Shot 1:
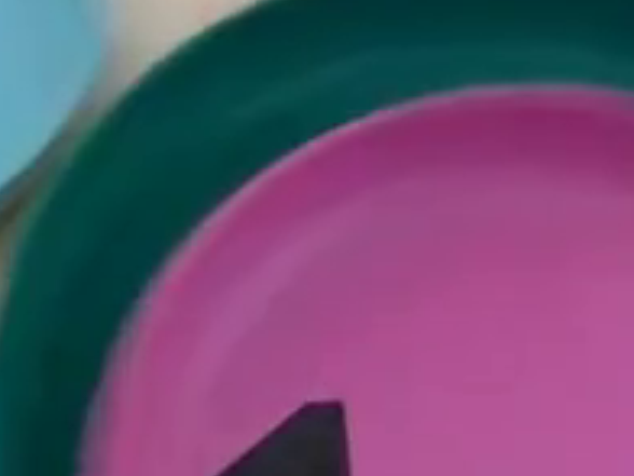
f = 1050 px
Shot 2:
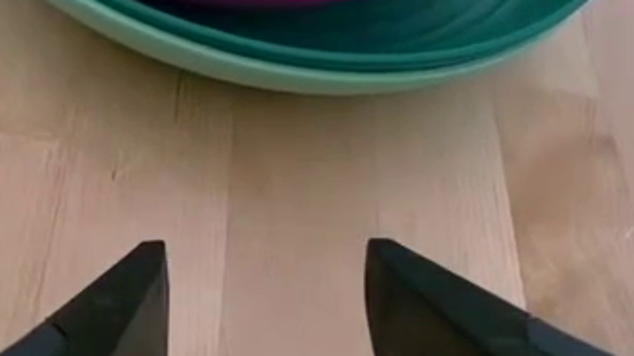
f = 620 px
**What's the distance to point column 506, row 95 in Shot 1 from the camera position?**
10.6 inches

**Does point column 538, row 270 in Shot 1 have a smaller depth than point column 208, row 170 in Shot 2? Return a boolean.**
false

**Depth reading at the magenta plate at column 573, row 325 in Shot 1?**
10.1 inches

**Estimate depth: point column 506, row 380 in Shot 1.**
9.8 inches

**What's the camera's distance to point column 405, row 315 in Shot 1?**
10.0 inches

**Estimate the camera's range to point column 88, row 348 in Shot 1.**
9.4 inches

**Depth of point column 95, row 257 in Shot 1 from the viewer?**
9.7 inches

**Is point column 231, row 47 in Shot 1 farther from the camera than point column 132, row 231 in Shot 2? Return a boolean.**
true

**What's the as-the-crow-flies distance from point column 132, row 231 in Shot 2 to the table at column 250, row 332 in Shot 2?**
1.6 inches

